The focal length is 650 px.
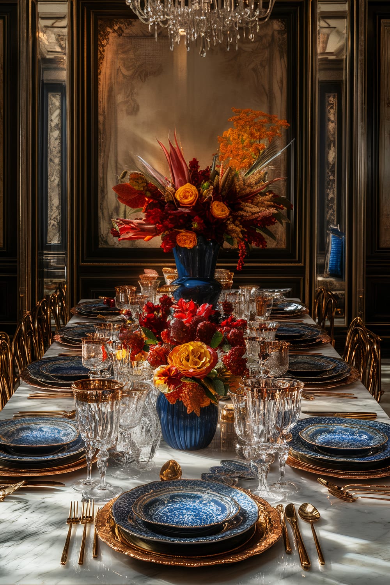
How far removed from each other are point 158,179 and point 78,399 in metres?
1.25

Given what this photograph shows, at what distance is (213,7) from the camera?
5.06m

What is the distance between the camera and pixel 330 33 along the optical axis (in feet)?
18.6

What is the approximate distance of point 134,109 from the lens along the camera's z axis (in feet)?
18.6

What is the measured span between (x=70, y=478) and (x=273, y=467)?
447mm

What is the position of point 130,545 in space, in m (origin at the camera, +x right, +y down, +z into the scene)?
(-0.10, 0.40, 1.03)

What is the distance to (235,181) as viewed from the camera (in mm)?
2260

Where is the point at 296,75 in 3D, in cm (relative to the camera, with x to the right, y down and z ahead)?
(88, -188, 563)

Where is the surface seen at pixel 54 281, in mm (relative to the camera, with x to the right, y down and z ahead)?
(-1249, -99, 5766)

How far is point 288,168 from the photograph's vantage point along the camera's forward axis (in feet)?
18.7

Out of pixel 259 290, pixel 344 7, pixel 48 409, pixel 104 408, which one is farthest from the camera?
pixel 344 7

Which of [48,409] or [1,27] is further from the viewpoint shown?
[1,27]

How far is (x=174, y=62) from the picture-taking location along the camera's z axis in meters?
5.66

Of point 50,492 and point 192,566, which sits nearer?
point 192,566

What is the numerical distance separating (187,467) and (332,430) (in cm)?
42

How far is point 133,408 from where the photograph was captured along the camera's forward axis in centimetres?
133

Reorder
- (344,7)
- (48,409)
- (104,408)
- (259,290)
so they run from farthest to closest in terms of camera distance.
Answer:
(344,7)
(259,290)
(48,409)
(104,408)

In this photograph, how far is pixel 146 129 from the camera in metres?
5.69

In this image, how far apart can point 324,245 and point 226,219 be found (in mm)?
3641

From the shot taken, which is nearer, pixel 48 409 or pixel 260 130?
pixel 48 409

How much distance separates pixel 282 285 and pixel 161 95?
1.97 m

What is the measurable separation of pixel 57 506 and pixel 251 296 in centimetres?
164

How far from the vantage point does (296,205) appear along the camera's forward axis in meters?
5.71
